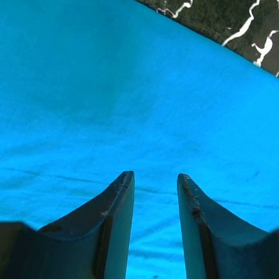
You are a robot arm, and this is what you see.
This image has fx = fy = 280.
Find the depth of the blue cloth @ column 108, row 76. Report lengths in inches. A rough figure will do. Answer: That's 7 in.
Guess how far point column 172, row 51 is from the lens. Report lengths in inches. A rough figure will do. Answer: It's 7 in away.
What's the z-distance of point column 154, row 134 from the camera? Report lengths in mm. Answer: The camera is 198 mm from point column 154, row 134.
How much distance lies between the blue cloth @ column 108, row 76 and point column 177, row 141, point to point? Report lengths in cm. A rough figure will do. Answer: 7 cm or so.
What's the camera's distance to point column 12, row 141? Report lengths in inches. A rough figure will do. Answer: 7 in from the camera.
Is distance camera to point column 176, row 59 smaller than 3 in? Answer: no
